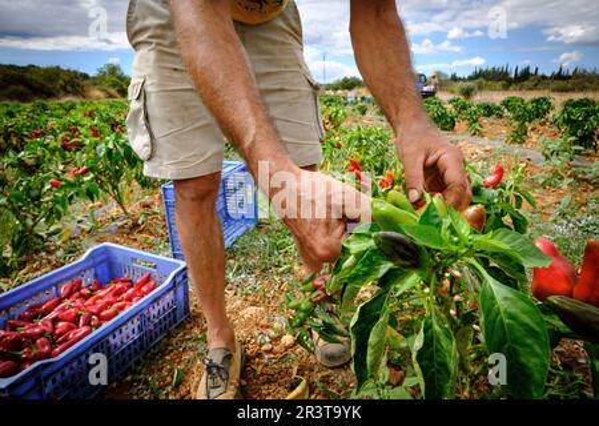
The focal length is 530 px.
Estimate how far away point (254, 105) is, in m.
0.75
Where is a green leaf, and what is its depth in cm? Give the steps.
Pixel: (515, 336)
Edge pixels: (479, 265), (539, 397)
Size in pixels = √((539 − 479)² + (397 − 265)²) = 145 px
True size ≈ 15.9 cm
Distance from the camera = focal length × true size / size in pixels = 530 × 15.9 / 145 = 58.1 cm
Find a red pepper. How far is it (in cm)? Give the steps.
Pixel: (553, 273)
Edge pixels: (547, 240), (555, 294)
Size in pixels = √((555 − 547)² + (294 − 240)²) = 55 px
True size ≈ 7.6 cm
Distance from the camera = focal length × true size / size in pixels = 530 × 7.6 / 55 = 73.2 cm
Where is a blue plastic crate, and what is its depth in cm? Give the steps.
Pixel: (225, 205)
Edge pixels: (168, 230), (254, 189)
Size in pixels = √((254 − 168)² + (230 − 189)²) = 95 px
True size ≈ 38.9 cm
Distance from the camera = focal length × true size / size in pixels = 530 × 38.9 / 95 = 217.0 cm
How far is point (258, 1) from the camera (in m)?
1.10
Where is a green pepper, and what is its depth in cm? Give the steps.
Pixel: (392, 216)
Edge pixels: (373, 209), (415, 224)
Size in pixels = √((415 − 373)² + (224 − 209)²) = 45 px
True size ≈ 5.4 cm
Distance from the camera = focal length × true size / size in pixels = 530 × 5.4 / 45 = 63.6 cm
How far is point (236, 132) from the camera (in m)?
0.74
